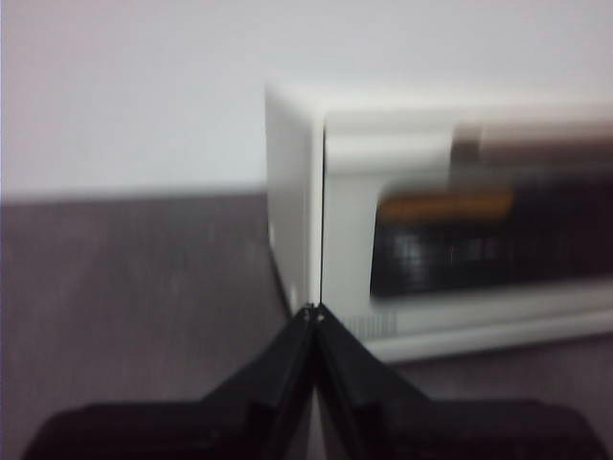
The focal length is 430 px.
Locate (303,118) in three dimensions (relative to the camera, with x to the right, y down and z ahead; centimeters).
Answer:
(-0.6, -6.5, 25.0)

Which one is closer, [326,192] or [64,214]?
[326,192]

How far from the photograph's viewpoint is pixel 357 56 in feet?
2.261

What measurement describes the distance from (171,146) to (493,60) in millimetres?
551

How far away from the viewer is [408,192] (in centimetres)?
25.6

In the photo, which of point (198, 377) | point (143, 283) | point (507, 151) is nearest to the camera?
point (507, 151)

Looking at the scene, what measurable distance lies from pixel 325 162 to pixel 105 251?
37.8 cm

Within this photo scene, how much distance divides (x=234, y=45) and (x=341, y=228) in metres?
0.494

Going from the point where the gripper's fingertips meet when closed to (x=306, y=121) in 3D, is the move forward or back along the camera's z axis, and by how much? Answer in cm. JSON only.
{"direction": "forward", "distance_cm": 12.0}

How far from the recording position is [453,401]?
57 mm

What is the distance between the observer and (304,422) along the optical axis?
10.5 centimetres

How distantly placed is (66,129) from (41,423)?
50.1 cm

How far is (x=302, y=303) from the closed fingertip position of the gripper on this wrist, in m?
0.176

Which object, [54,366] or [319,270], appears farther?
[54,366]

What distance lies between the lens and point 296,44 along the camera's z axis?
0.665m

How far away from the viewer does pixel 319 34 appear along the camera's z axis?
2.182 ft

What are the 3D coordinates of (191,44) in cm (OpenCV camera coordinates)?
(-17.9, -27.1, 63.7)

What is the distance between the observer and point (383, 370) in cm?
9.0

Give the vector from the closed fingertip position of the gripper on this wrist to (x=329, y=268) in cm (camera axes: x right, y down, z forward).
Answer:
(0.9, -0.6, 14.7)

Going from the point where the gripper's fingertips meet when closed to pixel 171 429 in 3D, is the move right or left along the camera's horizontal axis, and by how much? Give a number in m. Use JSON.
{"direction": "left", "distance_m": 0.018}

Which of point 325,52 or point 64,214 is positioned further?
point 325,52

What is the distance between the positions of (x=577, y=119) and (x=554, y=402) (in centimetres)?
19.3

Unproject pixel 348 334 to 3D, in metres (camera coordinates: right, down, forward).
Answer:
(0.009, 0.026, 0.108)

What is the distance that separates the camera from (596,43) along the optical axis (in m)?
0.755

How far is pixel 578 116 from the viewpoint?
25.4 centimetres

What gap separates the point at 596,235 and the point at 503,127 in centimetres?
12.1

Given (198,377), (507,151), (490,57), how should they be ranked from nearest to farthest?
(507,151)
(198,377)
(490,57)
